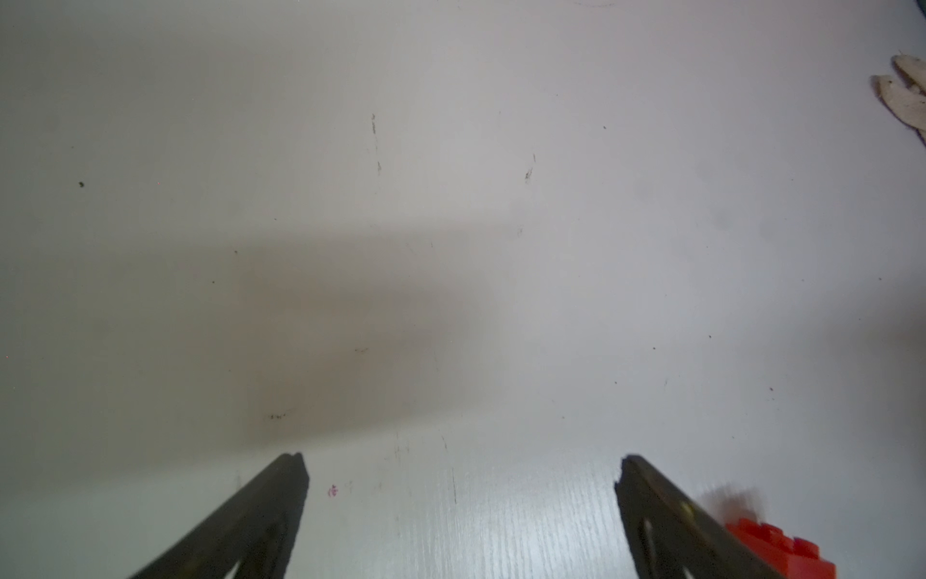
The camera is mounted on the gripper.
> Give me the side offset to the red lego brick @ (792, 556), measured from the fingertips.
right by 16.5 cm
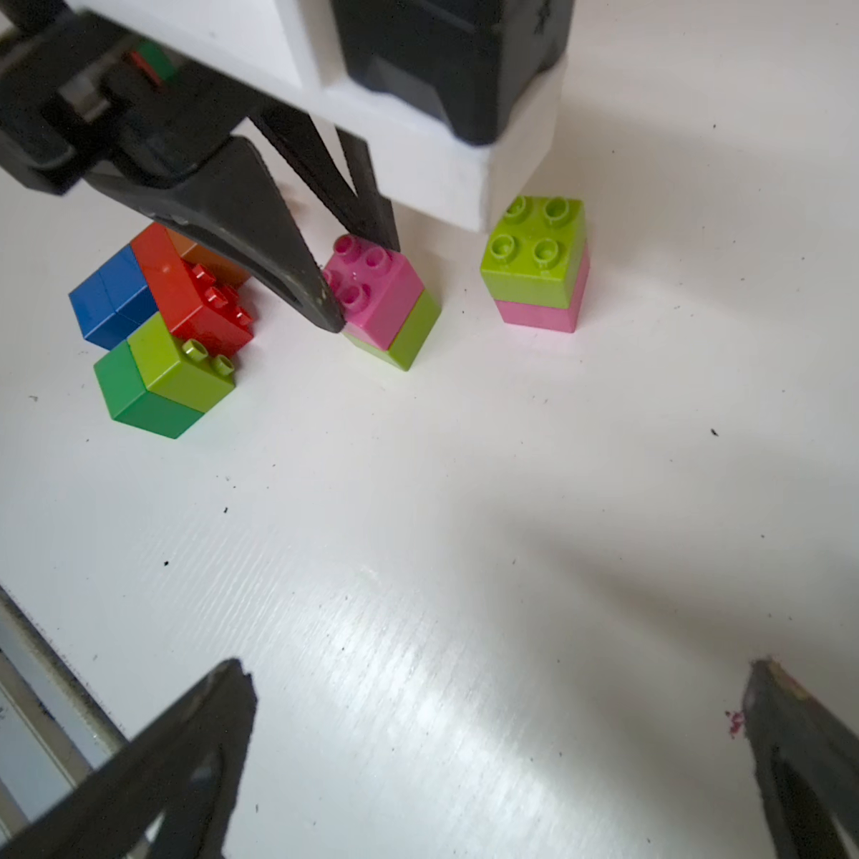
> Give me the side offset to the lime brick @ (535, 248), measured from the fingertips.
right by 1.4 cm
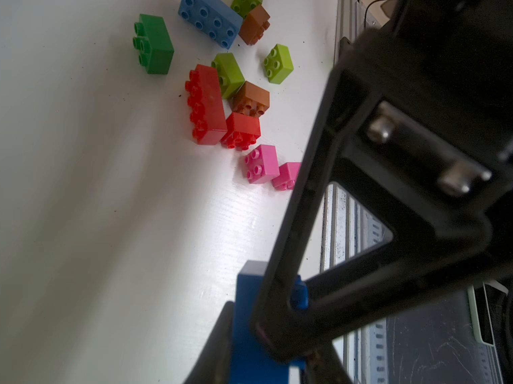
> Give me the side offset to the green brick @ (230, 76), measured from the fingertips.
left by 3.9 cm
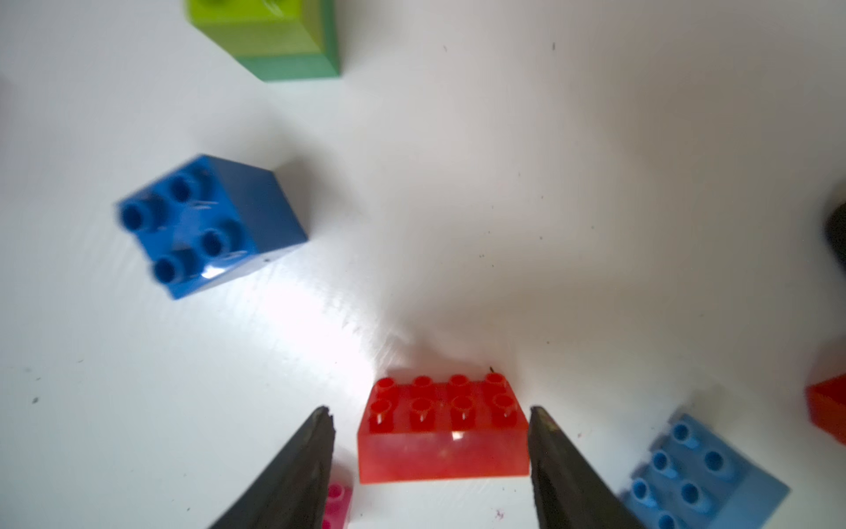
> Give me the side offset to the red lego brick @ (447, 430), measured from the fingertips.
right by 0.6 cm
